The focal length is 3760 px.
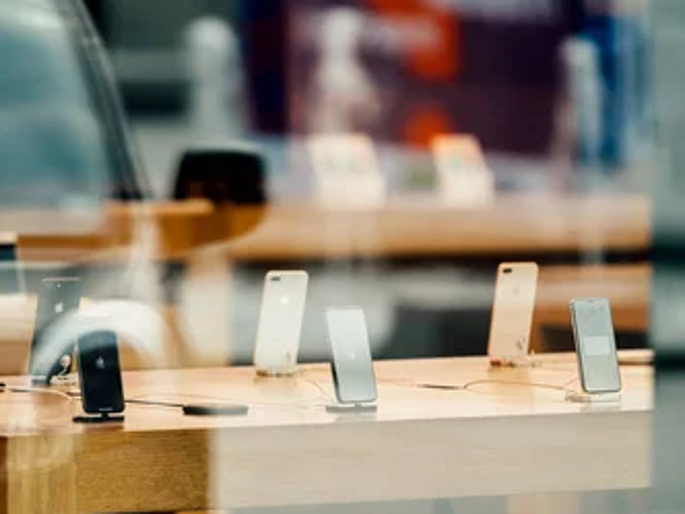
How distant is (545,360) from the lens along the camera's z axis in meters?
8.66

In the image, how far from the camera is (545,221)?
12.1m

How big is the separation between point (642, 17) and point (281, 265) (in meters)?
5.55

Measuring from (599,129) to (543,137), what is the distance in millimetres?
2220

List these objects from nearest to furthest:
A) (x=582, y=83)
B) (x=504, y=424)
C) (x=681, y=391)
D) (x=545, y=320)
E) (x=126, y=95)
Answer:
(x=681, y=391), (x=504, y=424), (x=545, y=320), (x=582, y=83), (x=126, y=95)

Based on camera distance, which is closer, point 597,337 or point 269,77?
point 597,337

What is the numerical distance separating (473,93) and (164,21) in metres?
1.44

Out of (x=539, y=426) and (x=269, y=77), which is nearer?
(x=539, y=426)

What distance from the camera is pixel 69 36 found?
1129 centimetres

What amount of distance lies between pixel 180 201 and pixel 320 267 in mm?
579

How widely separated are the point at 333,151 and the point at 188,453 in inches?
182

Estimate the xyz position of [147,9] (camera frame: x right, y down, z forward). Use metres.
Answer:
(-0.69, -0.87, 13.24)

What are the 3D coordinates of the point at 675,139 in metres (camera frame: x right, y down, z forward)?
(0.54, -0.19, 6.05)

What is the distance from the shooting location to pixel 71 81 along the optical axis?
11172 millimetres

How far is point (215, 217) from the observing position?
13070 mm

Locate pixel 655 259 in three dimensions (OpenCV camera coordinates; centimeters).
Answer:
(51, 0, 618)

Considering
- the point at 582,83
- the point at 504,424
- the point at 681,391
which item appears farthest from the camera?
the point at 582,83

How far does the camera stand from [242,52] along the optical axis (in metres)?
13.1

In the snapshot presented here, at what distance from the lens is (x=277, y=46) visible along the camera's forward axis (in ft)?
44.0

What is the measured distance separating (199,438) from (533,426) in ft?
2.46

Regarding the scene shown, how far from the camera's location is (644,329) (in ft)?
20.9

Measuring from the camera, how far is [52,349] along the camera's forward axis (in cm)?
839
